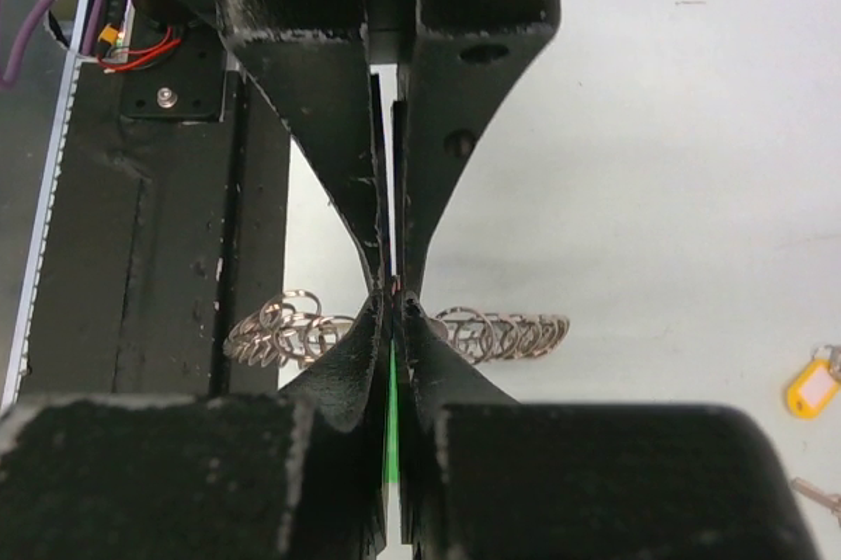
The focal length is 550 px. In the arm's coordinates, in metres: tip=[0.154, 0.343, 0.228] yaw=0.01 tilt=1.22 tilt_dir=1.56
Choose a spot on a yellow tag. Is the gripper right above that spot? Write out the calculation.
Yellow tag: at (815, 389)
Spot straight below the gripper: (384, 374)
Offset right in the picture ≈ 0.278 m
Offset up in the picture ≈ -0.012 m
Picture right, in the arm's axes = (cos(yaw), sin(yaw)) = (cos(0.01), sin(0.01)) = (1.000, 0.010)
Picture up, in the arm's axes = (-sin(yaw), cos(yaw)) = (-0.010, 1.000)
Move = offset right × picture right + offset up × picture up = 0.278 × (1.000, 0.010) + (-0.012) × (-0.010, 1.000) = (0.278, -0.009) m
New position = tip + move = (0.154, 0.343) + (0.278, -0.009) = (0.432, 0.334) m
Length of the move = √(0.278² + (-0.009)²) = 0.278 m
Lined up (within 0.02 m)? 0.278 ≥ 0.02, so no
